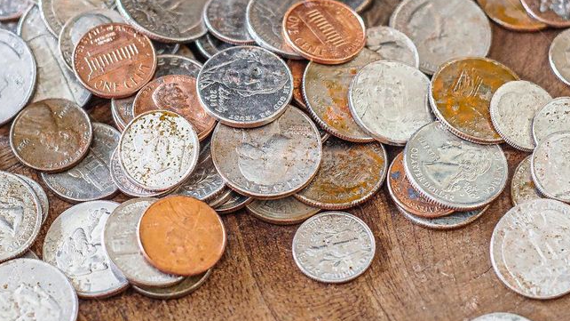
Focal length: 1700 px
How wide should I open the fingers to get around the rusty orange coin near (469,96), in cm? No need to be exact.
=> 2 cm
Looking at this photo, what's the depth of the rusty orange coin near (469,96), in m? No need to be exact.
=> 0.40 m
